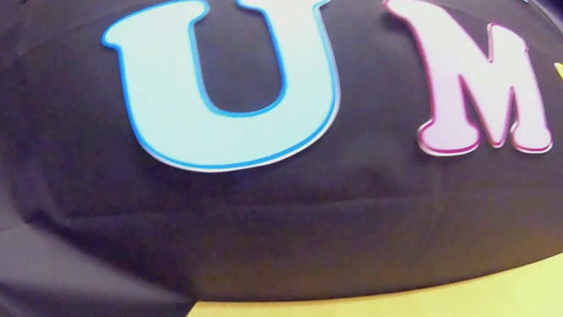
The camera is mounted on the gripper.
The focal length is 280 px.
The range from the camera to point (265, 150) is 380mm.
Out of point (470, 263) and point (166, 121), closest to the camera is point (166, 121).
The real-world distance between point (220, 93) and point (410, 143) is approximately 290mm.
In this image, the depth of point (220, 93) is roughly 368mm.
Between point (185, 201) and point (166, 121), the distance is 149mm.
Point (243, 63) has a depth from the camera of 360mm.
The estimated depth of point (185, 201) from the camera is 414mm.
